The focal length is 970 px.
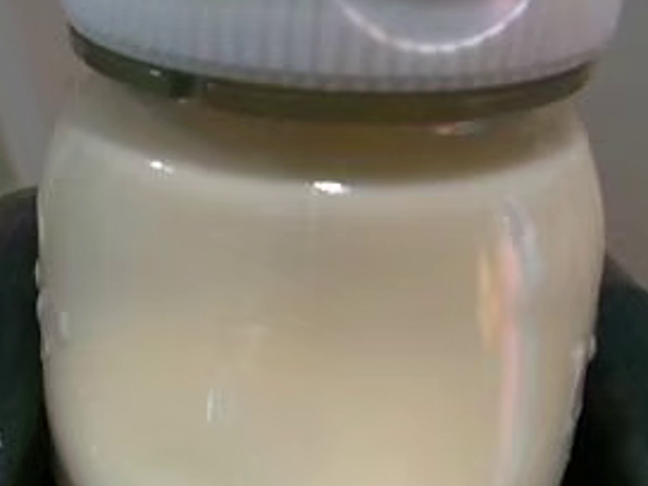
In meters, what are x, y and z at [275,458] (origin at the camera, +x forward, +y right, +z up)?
(0.060, -0.003, -0.013)

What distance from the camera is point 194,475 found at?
6.0 centimetres

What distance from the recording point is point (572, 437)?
0.070 metres

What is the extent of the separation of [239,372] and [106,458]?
0.011 meters

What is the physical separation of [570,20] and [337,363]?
0.026 metres

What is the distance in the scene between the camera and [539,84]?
6.2 cm

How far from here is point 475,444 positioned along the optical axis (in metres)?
0.063

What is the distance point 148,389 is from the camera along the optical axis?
0.201 ft

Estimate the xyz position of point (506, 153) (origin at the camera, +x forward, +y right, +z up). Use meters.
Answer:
(0.061, 0.011, 0.006)

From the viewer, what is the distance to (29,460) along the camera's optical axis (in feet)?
0.197

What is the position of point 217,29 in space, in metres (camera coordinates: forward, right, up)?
(0.057, -0.006, 0.013)

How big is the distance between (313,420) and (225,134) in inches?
0.72

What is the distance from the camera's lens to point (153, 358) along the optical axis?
61mm

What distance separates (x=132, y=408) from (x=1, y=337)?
11mm

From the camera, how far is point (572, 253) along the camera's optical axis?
0.066 m

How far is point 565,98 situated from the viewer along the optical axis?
0.212 feet
